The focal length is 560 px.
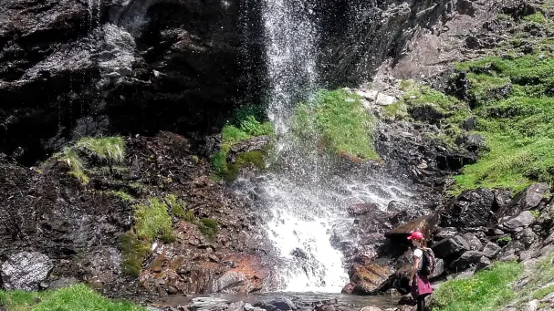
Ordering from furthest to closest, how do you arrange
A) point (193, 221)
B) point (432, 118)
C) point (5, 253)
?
point (432, 118) → point (193, 221) → point (5, 253)

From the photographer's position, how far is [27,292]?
14670mm

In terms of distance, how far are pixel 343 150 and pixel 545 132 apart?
930 cm

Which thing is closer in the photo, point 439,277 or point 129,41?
point 439,277

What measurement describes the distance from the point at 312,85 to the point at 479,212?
1463 cm

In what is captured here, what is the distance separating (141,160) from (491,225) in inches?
566

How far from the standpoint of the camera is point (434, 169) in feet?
82.4

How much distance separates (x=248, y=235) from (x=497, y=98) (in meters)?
15.5

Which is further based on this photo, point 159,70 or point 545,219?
point 159,70

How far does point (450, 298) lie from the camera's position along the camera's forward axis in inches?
418

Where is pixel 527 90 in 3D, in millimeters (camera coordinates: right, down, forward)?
(12895, -3372, 27877)

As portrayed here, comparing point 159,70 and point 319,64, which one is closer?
point 159,70

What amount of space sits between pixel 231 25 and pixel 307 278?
13.2 meters

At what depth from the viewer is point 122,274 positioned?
59.9 feet

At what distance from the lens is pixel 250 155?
26.3 m

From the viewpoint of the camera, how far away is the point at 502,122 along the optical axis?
26.6 m

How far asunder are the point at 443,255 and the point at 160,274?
9066 mm

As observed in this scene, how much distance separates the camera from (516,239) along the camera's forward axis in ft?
46.5

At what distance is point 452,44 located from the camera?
32.1m

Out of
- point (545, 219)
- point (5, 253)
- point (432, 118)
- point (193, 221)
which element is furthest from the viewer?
point (432, 118)

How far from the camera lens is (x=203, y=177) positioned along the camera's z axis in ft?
79.7

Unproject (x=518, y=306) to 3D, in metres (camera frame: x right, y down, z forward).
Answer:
(3.05, 1.91, 6.69)

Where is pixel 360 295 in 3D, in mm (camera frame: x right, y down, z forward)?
(2506, 4215, 16516)
